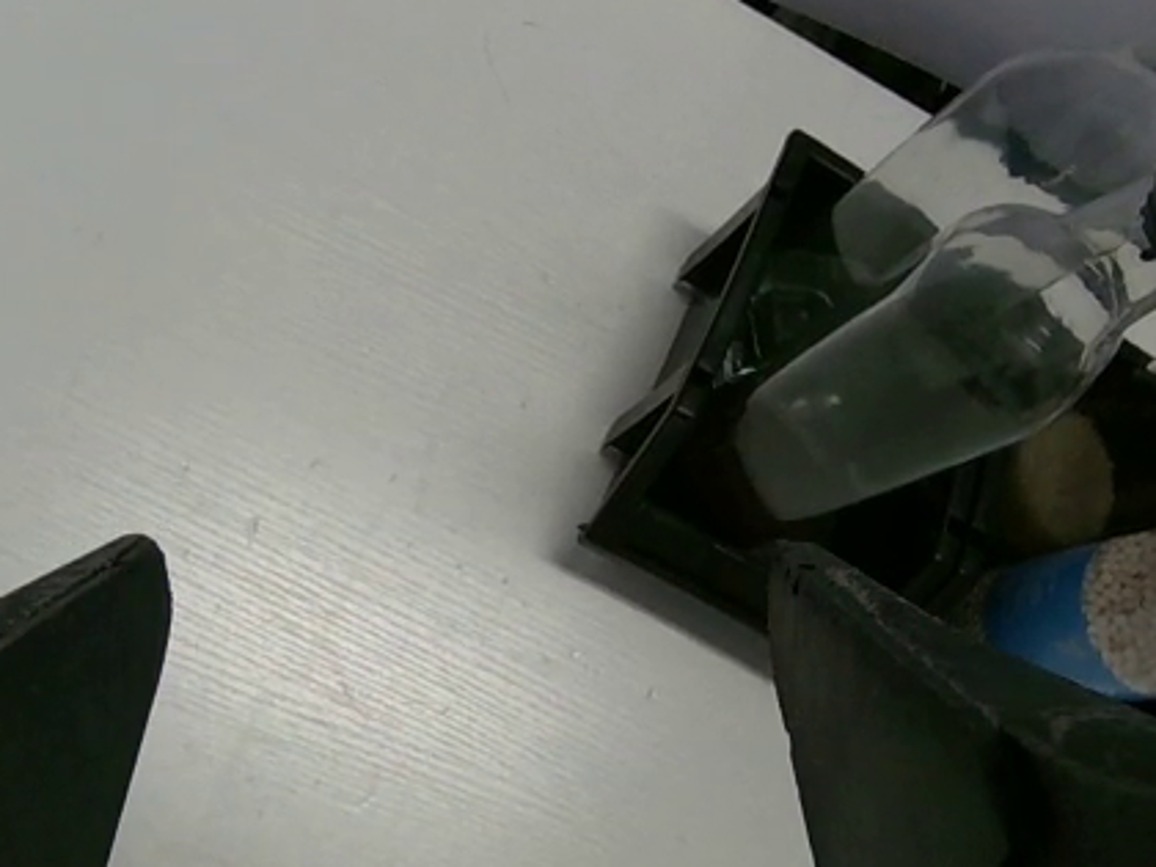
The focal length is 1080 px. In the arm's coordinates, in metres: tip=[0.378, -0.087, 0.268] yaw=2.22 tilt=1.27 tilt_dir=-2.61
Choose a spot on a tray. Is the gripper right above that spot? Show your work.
Tray: at (703, 419)
Spot straight below the gripper: (238, 735)
Error right in the picture ≈ 0.142 m
Error up in the picture ≈ 0.106 m
Picture right, in the arm's axes = (cos(yaw), sin(yaw)) = (cos(2.22), sin(2.22)) = (-0.605, 0.797)
Picture up, in the arm's axes = (-sin(yaw), cos(yaw)) = (-0.797, -0.605)
Move = error right × picture right + error up × picture up = 0.142 × (-0.605, 0.797) + 0.106 × (-0.797, -0.605) = (-0.170, 0.049) m
Goal = tip + move = (0.378, -0.087) + (-0.170, 0.049) = (0.208, -0.038) m
Distance to move = √((-0.170)² + 0.049²) = 0.177 m
Lined up (within 0.02 m)? 0.177 ≥ 0.02, so no
